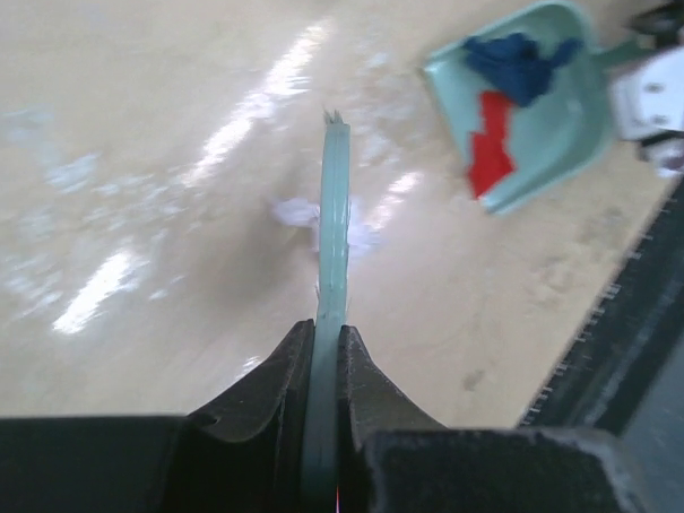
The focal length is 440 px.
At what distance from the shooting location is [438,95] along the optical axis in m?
0.358

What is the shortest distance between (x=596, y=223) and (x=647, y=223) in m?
0.067

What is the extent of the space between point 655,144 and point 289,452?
28.1 cm

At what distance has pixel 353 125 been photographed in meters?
0.340

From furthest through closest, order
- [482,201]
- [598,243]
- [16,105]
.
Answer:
[598,243], [482,201], [16,105]

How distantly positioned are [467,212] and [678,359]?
30.0cm

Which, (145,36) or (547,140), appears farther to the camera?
(547,140)

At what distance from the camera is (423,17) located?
1.146ft

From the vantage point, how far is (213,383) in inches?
12.78

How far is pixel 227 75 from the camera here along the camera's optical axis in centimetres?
31.1

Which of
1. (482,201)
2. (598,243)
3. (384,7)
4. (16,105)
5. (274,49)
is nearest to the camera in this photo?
(16,105)

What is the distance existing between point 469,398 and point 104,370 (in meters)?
0.296

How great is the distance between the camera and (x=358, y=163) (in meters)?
0.344

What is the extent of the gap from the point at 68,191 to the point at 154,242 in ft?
0.200

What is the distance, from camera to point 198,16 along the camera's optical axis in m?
0.302

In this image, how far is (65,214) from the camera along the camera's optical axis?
289 mm

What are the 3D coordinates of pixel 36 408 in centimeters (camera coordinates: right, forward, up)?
(-20.2, 29.2, -10.1)

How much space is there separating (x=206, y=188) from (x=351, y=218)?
0.359 feet

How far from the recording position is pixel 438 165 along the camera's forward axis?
36.4 centimetres

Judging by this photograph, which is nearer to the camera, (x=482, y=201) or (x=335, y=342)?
(x=335, y=342)

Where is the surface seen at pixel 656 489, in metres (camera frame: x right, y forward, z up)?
(0.337, 0.458, -0.250)

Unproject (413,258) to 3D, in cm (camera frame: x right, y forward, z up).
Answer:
(5.9, 36.4, -0.1)

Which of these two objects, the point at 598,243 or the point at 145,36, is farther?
the point at 598,243
